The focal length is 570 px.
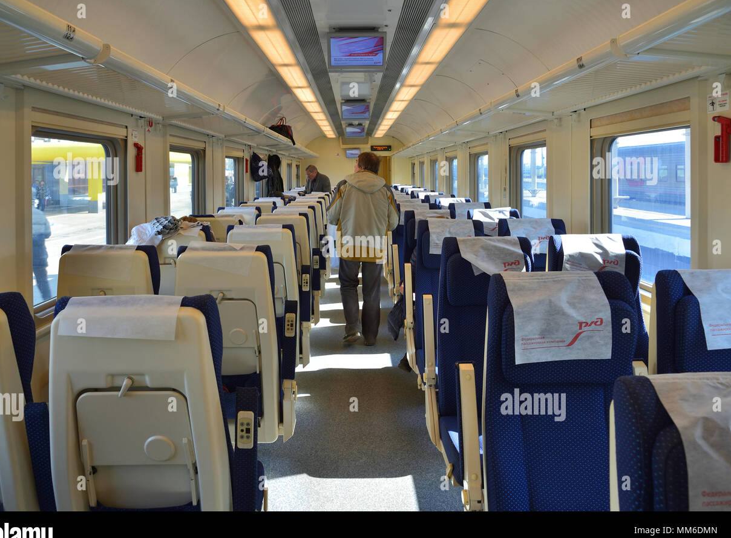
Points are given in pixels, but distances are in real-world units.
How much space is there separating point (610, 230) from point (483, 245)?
14.0 feet

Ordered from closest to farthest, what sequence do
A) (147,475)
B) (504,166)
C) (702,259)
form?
(147,475)
(702,259)
(504,166)

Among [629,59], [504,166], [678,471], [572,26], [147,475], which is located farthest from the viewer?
[504,166]

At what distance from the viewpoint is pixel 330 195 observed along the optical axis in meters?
13.4

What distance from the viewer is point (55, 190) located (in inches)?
192

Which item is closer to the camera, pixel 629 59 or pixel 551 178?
pixel 629 59

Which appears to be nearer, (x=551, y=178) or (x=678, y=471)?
(x=678, y=471)

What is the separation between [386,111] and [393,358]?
10753 millimetres

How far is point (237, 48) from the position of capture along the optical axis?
7.66 m

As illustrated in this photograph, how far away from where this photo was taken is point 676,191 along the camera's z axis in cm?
534

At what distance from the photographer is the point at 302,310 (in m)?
5.04

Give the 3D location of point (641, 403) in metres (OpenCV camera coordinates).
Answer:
(0.57, 0.28, 1.19)

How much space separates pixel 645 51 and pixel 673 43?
0.54ft

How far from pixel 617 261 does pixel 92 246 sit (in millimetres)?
2979

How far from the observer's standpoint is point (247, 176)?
13405 mm

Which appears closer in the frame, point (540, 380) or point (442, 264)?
point (540, 380)

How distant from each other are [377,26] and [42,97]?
4187 millimetres

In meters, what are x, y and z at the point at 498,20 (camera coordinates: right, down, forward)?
(1.50, -2.80, 6.50)

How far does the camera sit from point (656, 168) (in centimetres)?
573

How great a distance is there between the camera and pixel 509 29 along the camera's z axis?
6636 mm

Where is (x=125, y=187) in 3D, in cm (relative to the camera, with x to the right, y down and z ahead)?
(-268, -90, 632)

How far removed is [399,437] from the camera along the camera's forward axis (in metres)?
4.03
